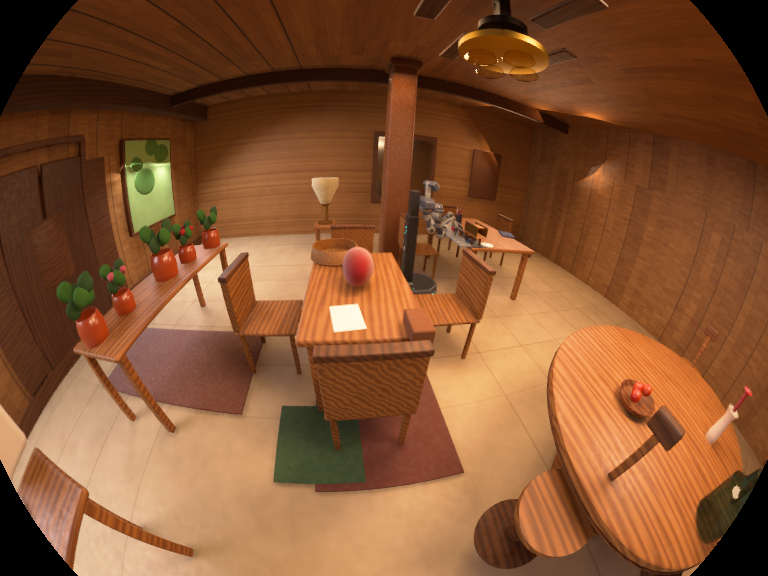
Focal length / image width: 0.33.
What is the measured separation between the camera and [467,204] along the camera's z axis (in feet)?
18.55

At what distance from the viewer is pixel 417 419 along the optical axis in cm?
159.5

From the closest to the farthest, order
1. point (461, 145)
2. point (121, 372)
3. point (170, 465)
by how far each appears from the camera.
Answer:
point (170, 465), point (121, 372), point (461, 145)

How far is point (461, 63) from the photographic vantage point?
2.36 metres

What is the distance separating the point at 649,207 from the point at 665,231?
503 mm

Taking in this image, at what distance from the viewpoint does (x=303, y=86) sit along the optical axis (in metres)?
3.61

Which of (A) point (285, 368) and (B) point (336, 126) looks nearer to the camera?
(A) point (285, 368)

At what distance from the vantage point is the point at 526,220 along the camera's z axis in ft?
19.12

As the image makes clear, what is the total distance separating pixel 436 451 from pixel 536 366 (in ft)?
4.54

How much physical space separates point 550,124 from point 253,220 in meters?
6.67

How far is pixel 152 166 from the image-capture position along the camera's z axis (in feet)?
8.56

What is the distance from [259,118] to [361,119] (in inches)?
85.60

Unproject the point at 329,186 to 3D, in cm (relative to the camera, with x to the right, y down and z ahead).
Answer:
(-84.6, -157.5, 365.7)

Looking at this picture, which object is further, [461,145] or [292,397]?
[461,145]

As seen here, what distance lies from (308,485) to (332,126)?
18.320 ft

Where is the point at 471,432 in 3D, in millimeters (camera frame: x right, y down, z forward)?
(612, 1011, 1502)

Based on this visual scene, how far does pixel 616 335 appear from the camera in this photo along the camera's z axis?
123.7 centimetres

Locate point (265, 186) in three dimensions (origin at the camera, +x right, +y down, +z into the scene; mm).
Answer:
(-2554, -2187, 4752)

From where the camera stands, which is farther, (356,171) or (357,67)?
(356,171)

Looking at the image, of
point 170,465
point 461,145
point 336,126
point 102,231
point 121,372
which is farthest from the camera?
point 461,145

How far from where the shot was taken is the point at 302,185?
192.94 inches

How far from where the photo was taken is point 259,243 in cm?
477.1

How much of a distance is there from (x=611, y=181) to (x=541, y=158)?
7.257 ft
